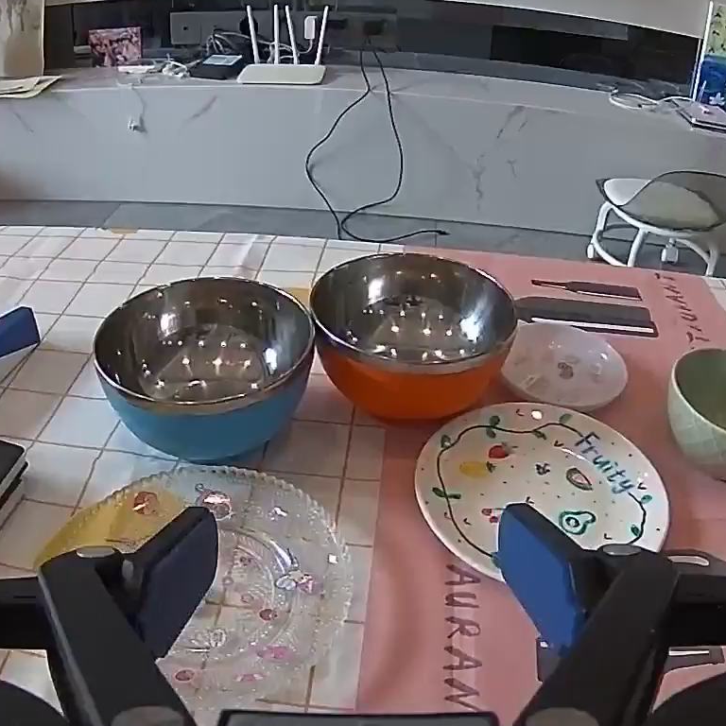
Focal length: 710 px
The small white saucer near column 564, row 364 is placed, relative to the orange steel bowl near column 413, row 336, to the right in this shot.
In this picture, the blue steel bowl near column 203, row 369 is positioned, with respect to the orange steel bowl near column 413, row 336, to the left.
